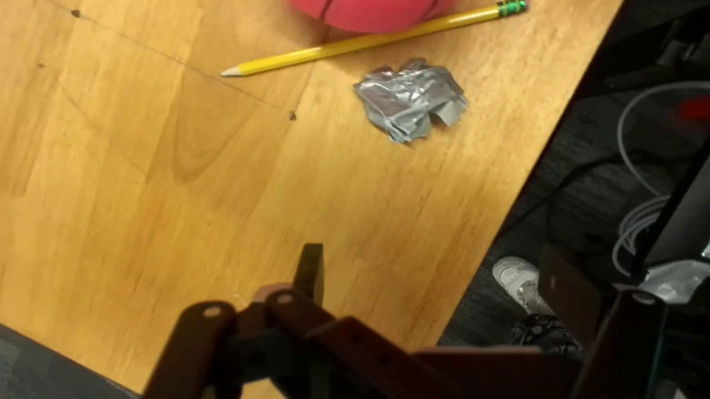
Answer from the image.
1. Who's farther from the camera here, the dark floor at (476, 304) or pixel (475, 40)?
the dark floor at (476, 304)
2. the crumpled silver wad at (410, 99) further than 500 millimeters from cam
no
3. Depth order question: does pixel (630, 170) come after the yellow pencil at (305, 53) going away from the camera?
yes
